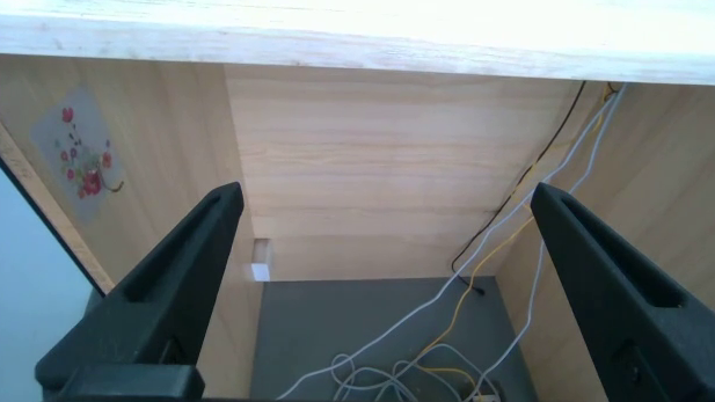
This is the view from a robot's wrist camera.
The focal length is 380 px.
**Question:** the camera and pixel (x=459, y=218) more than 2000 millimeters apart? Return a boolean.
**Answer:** false

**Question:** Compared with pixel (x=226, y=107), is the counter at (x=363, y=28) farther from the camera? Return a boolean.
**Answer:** false

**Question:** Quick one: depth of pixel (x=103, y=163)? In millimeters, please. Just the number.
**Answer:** 286

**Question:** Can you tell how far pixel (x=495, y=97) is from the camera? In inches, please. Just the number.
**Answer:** 27.3

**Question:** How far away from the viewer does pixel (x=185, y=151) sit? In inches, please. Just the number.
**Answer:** 17.8

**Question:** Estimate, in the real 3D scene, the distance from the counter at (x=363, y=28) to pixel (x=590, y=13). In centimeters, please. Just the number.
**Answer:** 13.6

